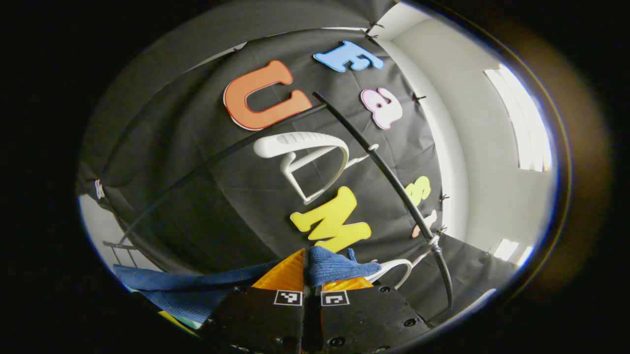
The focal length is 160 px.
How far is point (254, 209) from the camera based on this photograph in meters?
0.536

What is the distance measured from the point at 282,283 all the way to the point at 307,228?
0.529 metres

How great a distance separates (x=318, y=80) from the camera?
0.481m

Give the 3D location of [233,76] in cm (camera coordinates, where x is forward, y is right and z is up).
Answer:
(38.8, -28.1, 41.6)

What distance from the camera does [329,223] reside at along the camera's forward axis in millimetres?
595

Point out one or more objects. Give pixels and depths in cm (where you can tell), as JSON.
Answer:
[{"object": "white hanger", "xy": [307, 152]}, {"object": "blue knit sweater", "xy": [339, 265], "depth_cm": 9.8}]

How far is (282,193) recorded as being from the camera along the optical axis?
0.544 m

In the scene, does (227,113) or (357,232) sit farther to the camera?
(357,232)

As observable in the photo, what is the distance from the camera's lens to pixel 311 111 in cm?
30.1

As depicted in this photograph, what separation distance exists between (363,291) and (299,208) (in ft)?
1.705

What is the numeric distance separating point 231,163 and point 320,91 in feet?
1.417

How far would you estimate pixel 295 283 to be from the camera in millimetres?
79

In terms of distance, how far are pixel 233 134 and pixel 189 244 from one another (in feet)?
1.937

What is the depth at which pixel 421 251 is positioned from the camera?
2.678 ft

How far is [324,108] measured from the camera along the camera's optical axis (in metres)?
0.309

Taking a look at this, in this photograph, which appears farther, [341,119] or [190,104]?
[190,104]

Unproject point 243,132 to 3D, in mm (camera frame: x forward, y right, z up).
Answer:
(459, -226, 174)
